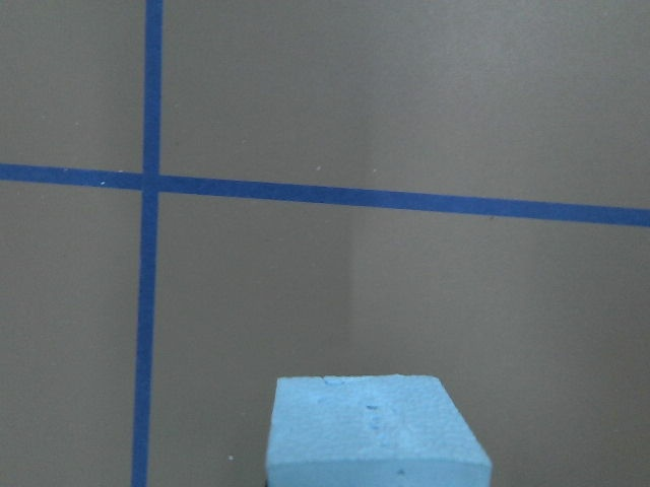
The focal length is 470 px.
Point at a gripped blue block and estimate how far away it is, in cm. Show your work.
Pixel: (371, 430)
Endpoints: (270, 431), (470, 431)
Size in pixels = 470 - 270 = 200 px
Real size: about 5.8 cm
Distance = focal length * real size / size in pixels = 470 * 5.8 / 200 = 13.6 cm
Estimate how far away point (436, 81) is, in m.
0.266
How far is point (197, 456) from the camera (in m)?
0.287
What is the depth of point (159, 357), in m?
0.283
